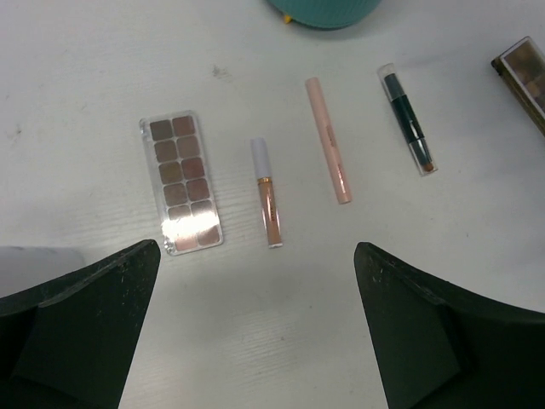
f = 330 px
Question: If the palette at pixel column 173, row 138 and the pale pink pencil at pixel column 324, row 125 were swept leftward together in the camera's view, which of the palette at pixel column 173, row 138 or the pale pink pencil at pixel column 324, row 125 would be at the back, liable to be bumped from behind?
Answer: the pale pink pencil

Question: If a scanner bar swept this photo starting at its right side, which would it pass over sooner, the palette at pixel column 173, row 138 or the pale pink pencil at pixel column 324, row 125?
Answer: the pale pink pencil

